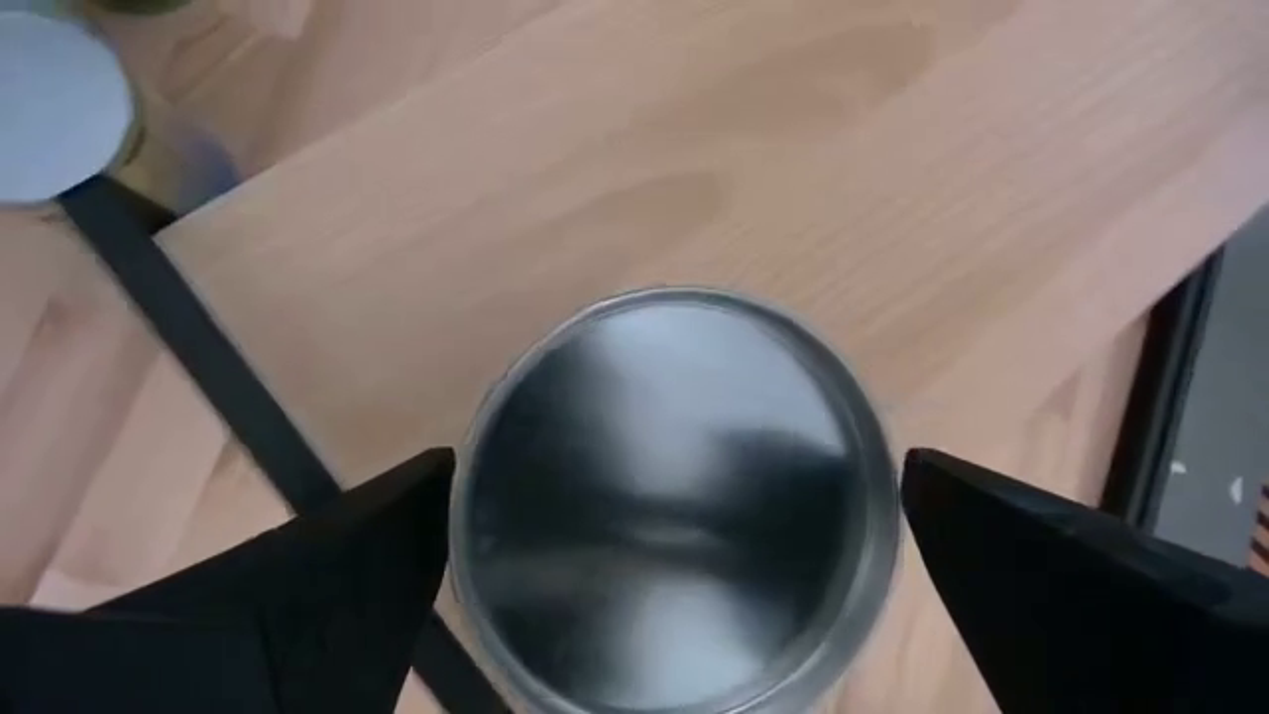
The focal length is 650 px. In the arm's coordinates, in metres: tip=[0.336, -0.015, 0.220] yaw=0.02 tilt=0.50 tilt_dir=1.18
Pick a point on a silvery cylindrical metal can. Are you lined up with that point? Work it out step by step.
Silvery cylindrical metal can: at (86, 127)
Going straight down, the gripper lands at: (691, 471)
Error right in the picture ≈ -0.166 m
Error up in the picture ≈ 0.104 m
Picture right, in the arm's axes = (cos(yaw), sin(yaw)) = (cos(0.02), sin(0.02)) = (1.000, 0.020)
Picture up, in the arm's axes = (-sin(yaw), cos(yaw)) = (-0.020, 1.000)
Move = error right × picture right + error up × picture up = -0.166 × (1.000, 0.020) + 0.104 × (-0.020, 1.000) = (-0.168, 0.101) m
Goal = tip + move = (0.336, -0.015) + (-0.168, 0.101) = (0.168, 0.086) m
Length of the move = √((-0.168)² + 0.101²) = 0.196 m
Lined up (within 0.02 m)? 0.196 ≥ 0.02, so no
